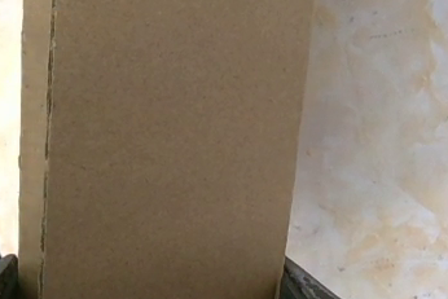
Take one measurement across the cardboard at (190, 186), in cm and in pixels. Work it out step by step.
Physical size ≈ 5.6 cm
Endpoints: (23, 183), (292, 188)
Size in the image = √((292 - 23)² + (188 - 183)²) = 269 px
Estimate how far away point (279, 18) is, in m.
0.112
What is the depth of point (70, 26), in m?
0.098
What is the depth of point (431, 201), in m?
0.293
